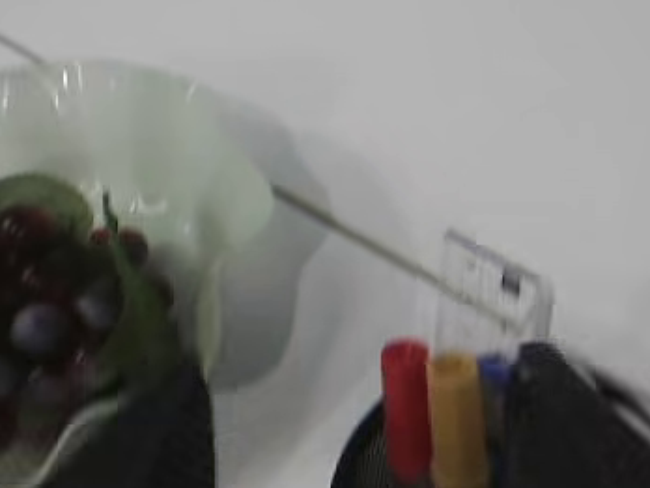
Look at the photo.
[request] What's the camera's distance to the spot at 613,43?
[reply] 43.5 centimetres
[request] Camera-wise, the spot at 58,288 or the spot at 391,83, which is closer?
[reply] the spot at 58,288
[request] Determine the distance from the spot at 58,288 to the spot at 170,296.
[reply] 6.3 centimetres
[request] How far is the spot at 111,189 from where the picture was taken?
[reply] 44.4 centimetres
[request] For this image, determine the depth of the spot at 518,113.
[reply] 42.2 centimetres
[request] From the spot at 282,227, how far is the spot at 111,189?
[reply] 9.1 centimetres
